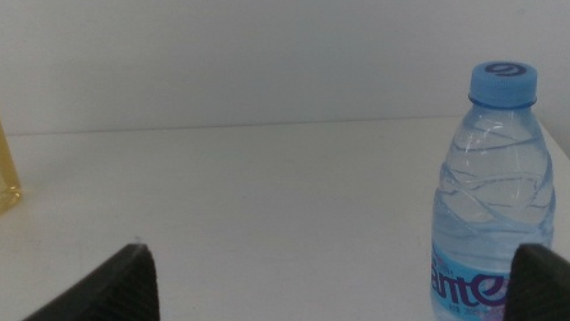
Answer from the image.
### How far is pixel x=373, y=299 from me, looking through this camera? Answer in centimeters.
38.4

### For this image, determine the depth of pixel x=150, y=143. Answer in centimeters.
60.3

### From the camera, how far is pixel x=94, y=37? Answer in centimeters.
61.6

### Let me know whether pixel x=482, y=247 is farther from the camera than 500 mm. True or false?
false

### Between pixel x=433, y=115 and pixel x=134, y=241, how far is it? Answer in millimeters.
354

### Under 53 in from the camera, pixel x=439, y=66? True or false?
true

